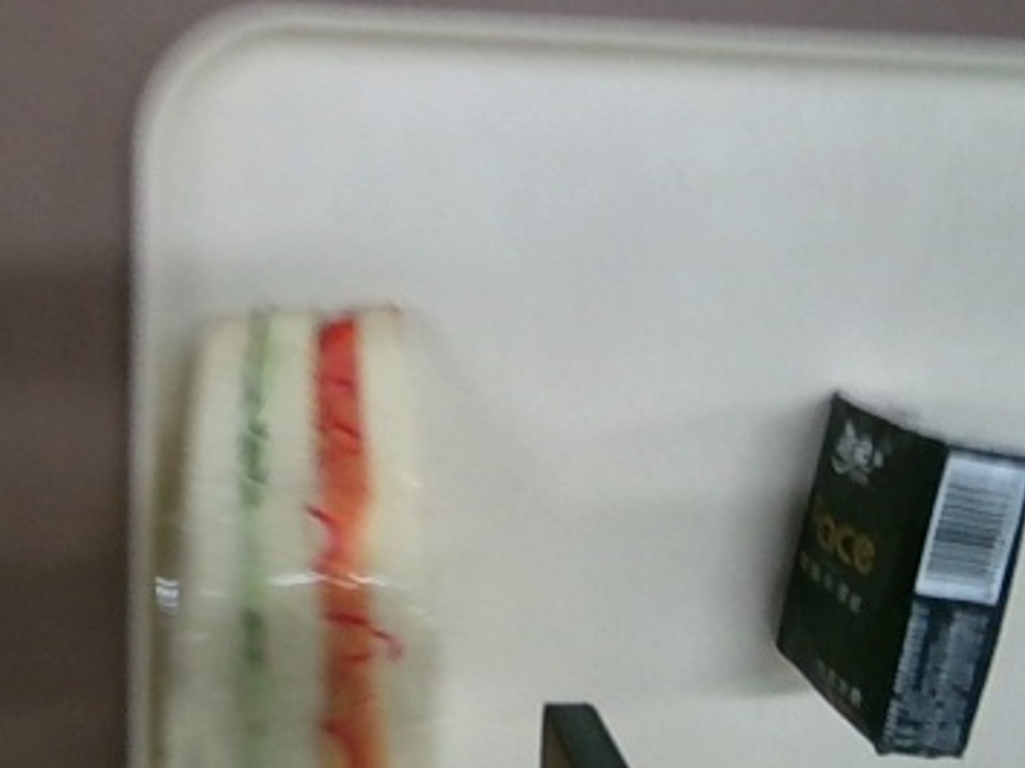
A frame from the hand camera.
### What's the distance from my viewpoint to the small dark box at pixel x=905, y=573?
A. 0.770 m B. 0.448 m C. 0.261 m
C

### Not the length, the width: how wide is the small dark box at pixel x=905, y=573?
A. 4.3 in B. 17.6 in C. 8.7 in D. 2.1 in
D

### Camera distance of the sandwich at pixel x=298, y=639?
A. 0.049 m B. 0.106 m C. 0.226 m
C

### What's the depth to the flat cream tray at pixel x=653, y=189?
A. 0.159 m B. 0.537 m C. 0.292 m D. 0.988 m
C

